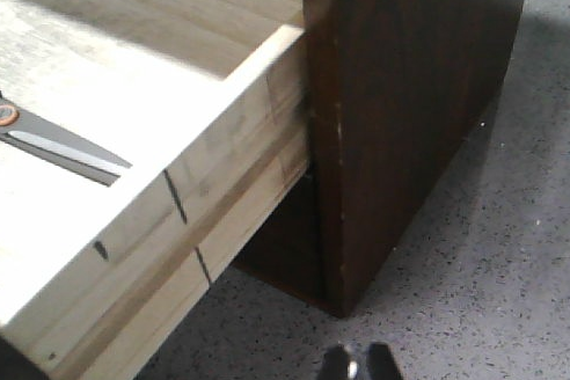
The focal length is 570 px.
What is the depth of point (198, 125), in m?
0.164
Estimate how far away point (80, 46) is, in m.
0.271
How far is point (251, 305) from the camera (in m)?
0.329
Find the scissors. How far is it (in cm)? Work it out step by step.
Location: (15, 126)
Edge pixels: (40, 156), (58, 125)
Apparent size = sqrt((58 - 40)^2 + (156 - 125)^2) = 36 px
Real size ≈ 1.5 cm
Distance from the camera = focal length * real size / apparent size = 570 * 1.5 / 36 = 23.8 cm
